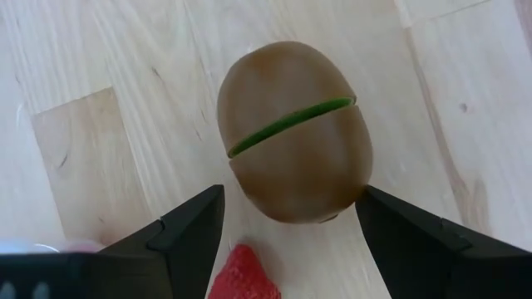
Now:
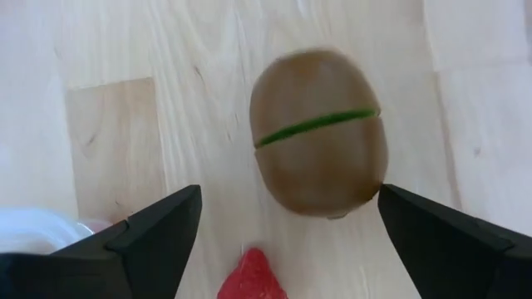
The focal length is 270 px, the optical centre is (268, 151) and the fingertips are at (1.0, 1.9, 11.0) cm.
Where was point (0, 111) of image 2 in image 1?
out of view
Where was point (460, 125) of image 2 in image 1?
[442, 82]
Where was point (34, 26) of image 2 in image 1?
out of view
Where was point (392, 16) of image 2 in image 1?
out of view
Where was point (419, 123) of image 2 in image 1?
[396, 86]
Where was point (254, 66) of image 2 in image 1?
[213, 58]
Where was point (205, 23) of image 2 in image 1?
[156, 22]
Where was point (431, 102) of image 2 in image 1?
[406, 61]
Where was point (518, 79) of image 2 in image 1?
[500, 20]
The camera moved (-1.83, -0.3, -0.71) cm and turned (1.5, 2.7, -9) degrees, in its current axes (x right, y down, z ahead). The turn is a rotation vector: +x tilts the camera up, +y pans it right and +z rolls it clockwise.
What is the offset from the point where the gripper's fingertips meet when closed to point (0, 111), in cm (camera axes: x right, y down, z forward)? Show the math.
In image 1: out of view, so can't triangulate
Depth by eye: about 13.9 cm
Right of the camera: about -14.0 cm
Down from the camera: about -2.1 cm
Offset = (right, down, depth) - fingertips = (-14.0, -2.1, 13.9) - (1.0, 1.9, 11.0) = (-15.0, -4.0, 2.9) cm
Would closing now pinch that exact spot? no
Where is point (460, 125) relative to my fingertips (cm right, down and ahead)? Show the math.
In image 1: (442, 82)
Lens distortion: small
Without the rotation = (442, 82) rotated by (-1.5, -2.7, 9) degrees = (431, 117)
Disparity in x = 431 - 460 = -29 px
Pixels from centre = 431 - 268 = 163 px
Depth = (focal length * move right - pixels from centre * move ahead) / disparity = (270 * (-1.83) - 163 * (-0.71)) / (-29) = (-494.1 - (-115.73)) / (-29) = -378.37 / (-29) = 13.0 cm
Right of the camera: about 9.4 cm
Down from the camera: about -1.3 cm
Offset = (right, down, depth) - fingertips = (9.4, -1.3, 13.0) - (1.0, 1.9, 11.0) = (8.4, -3.2, 2.0) cm
Would closing now pinch that exact spot? no
